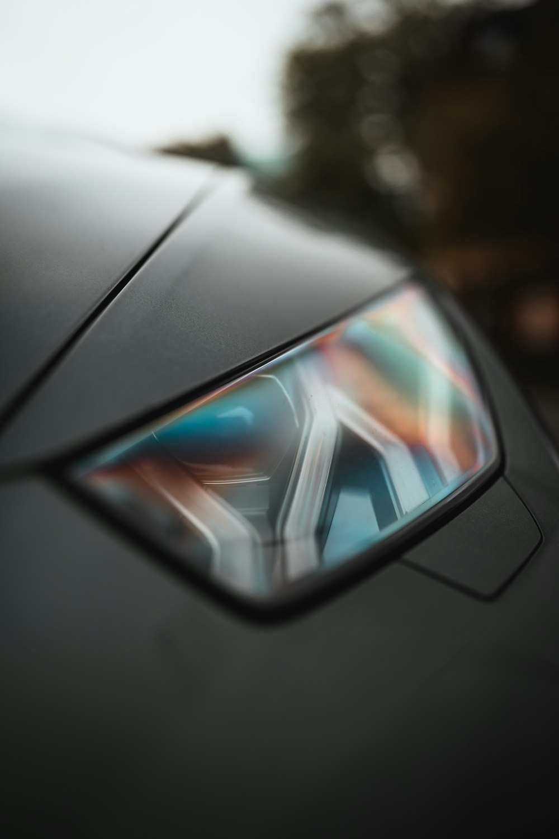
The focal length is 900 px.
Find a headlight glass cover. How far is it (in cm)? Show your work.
Pixel: (308, 452)
Endpoints: (134, 526), (476, 382)
Span in pixels = sqrt((476 - 134)^2 + (526 - 382)^2) = 371 px
True span ≈ 42.0 cm
Distance = focal length * true span / span in pixels = 900 * 42.0 / 371 = 101.9 cm
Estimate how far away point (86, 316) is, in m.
1.04
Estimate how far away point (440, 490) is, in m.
1.08
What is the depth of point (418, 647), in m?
0.89
